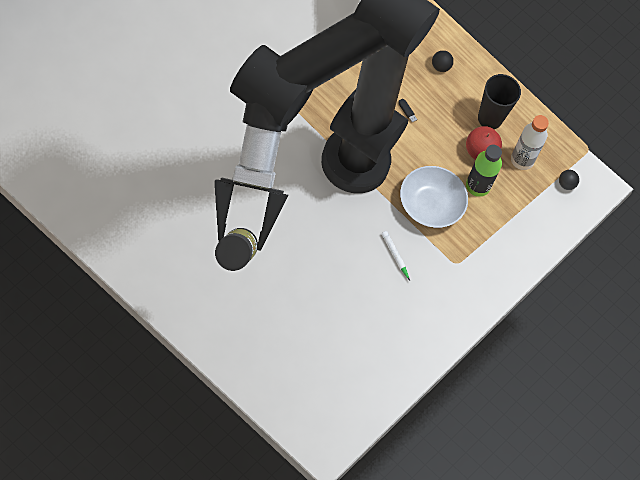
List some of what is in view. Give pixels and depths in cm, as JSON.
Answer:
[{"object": "bowl", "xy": [434, 196], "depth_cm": 484.1}, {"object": "bottle", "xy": [236, 249], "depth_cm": 425.4}]

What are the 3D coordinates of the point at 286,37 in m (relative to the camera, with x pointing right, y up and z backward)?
(-0.065, 0.396, -4.949)

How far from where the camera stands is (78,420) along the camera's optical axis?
204.19 inches

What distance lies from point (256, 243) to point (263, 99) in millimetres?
254

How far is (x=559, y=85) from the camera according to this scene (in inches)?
225.44

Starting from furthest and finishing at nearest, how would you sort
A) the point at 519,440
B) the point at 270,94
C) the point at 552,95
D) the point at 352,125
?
the point at 552,95 > the point at 519,440 > the point at 352,125 > the point at 270,94

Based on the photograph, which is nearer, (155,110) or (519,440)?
(155,110)

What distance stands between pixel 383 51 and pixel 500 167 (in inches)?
21.83

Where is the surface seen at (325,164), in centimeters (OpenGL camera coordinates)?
(1.0, 14.3, -480.3)

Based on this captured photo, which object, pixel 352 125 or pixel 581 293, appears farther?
pixel 581 293

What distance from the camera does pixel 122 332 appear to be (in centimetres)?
528.8

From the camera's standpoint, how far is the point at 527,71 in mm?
5729

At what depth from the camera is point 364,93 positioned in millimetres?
4508

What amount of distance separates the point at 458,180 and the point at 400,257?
0.648ft

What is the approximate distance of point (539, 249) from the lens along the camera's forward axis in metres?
4.831

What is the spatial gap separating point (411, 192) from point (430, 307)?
238 mm

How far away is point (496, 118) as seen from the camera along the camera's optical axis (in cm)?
488.0

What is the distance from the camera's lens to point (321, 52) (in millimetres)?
4264
